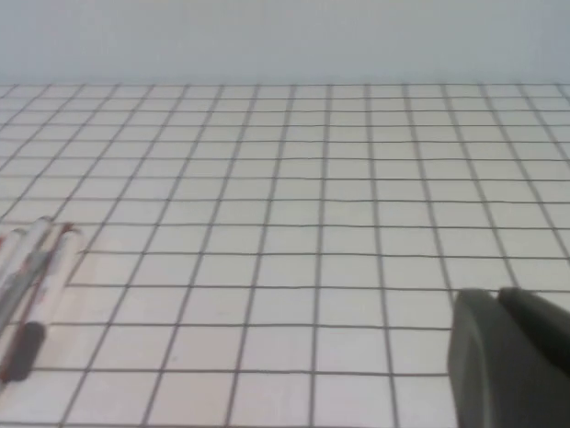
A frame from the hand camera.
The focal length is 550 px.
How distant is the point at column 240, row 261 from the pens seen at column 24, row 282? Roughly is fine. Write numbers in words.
six inches
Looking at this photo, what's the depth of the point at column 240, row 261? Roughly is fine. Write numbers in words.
seventeen inches
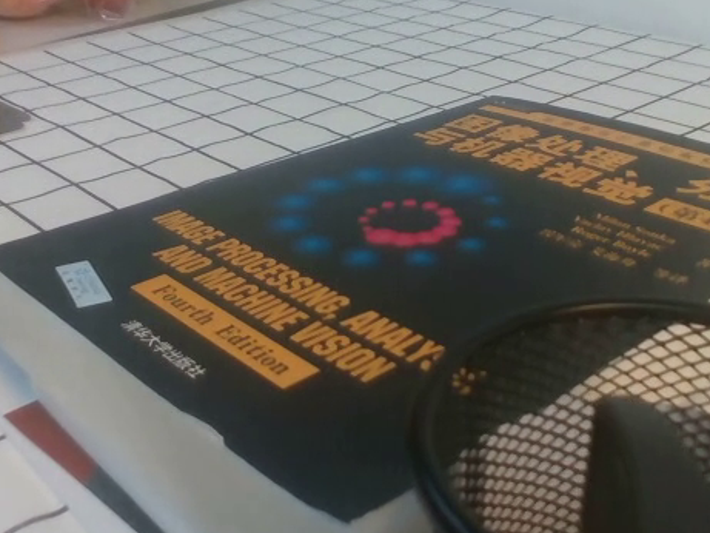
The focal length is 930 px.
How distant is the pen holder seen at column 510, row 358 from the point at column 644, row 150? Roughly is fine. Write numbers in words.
nine inches
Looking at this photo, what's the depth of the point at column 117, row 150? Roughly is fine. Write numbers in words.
twenty-three inches
